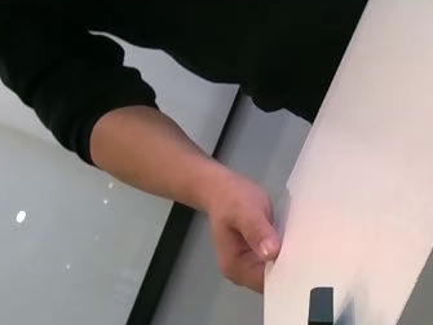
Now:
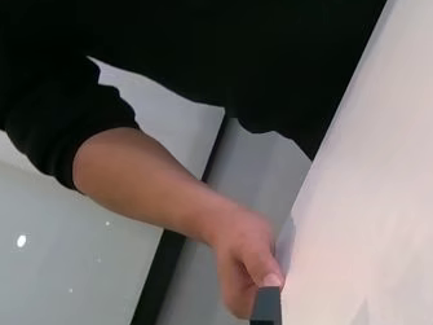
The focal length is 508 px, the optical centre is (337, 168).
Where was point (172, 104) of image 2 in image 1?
[183, 84]
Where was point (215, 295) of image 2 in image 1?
[219, 272]
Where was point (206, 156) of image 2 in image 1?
[217, 133]
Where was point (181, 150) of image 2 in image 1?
[194, 128]
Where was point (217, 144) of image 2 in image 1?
[226, 125]
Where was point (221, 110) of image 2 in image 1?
[235, 88]
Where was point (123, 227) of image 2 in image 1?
[132, 203]
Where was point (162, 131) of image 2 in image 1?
[172, 110]
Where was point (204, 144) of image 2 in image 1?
[213, 124]
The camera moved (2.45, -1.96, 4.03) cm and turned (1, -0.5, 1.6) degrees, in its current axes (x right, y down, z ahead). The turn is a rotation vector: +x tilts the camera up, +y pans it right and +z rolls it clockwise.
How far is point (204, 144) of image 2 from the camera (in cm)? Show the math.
Match in image 1: (213, 124)
Lens distortion: small
With the camera's turn undone = (213, 124) rotated by (-1, 0.5, -1.6) degrees = (217, 136)
Parallax in x = 217 - 204 = 13 px
Pixels from centre = 217 - 337 = -120 px
Depth = (focal length * move right - pixels from centre * move ahead) / parallax = (508 * 2.45 - (-120) * 4.03) / 13 = (1244.6 - (-483.6)) / 13 = 1728.2 / 13 = 132.9 cm
